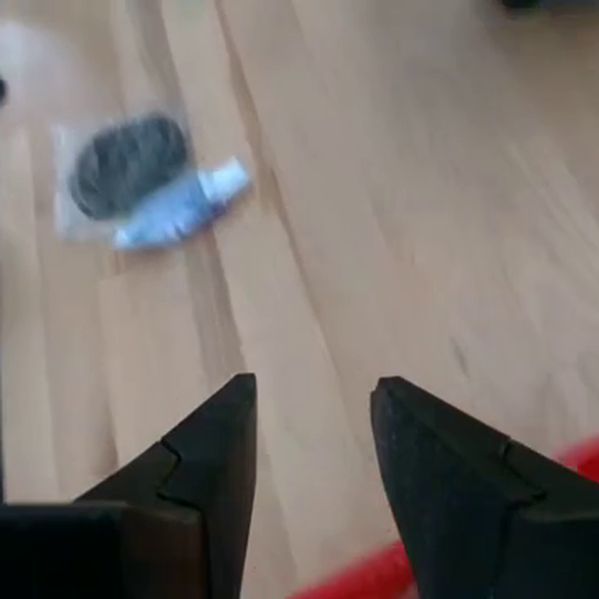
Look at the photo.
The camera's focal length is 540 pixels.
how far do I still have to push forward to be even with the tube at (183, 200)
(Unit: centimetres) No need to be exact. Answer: roughly 23 centimetres
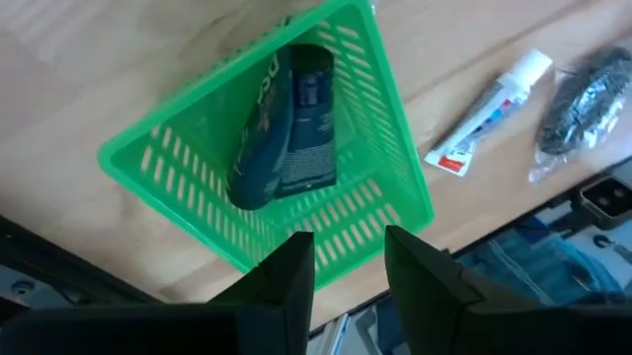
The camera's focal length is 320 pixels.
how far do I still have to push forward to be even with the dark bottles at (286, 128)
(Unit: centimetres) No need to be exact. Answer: roughly 6 centimetres
